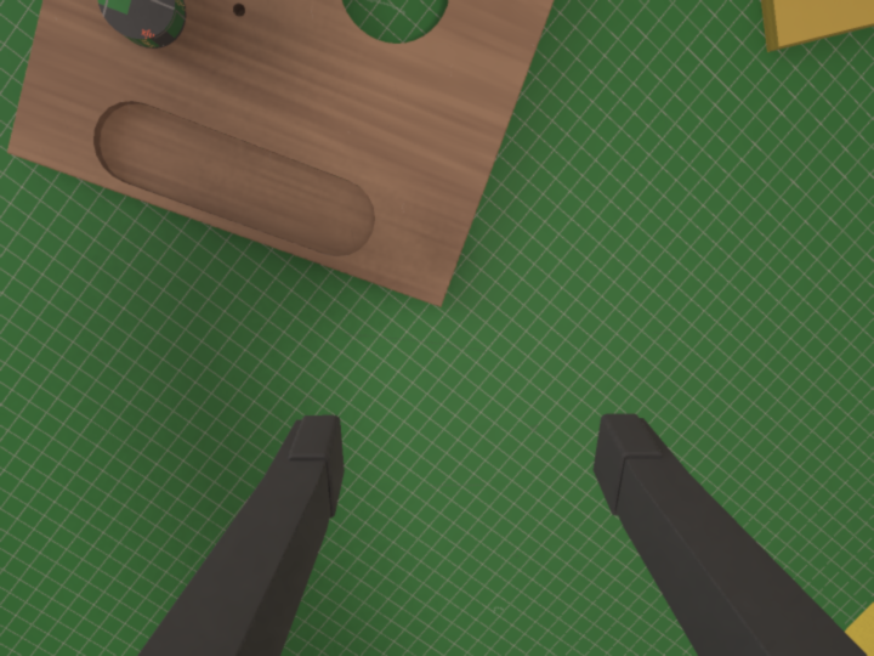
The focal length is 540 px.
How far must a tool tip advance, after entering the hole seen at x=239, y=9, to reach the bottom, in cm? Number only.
0.7

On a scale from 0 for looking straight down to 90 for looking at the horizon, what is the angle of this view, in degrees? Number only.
11

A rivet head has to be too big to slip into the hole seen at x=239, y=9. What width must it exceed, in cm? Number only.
0.5

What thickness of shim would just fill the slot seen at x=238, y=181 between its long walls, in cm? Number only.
3.6

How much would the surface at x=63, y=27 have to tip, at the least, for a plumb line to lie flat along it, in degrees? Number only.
90

